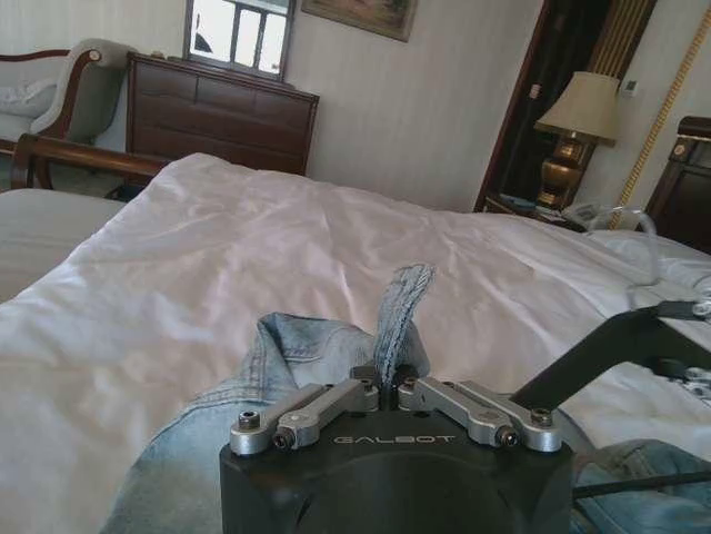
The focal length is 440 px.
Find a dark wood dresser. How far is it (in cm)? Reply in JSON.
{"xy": [189, 108], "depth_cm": 273.4}
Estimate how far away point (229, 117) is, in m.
2.794
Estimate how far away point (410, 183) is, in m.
3.708
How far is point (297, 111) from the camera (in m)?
2.856
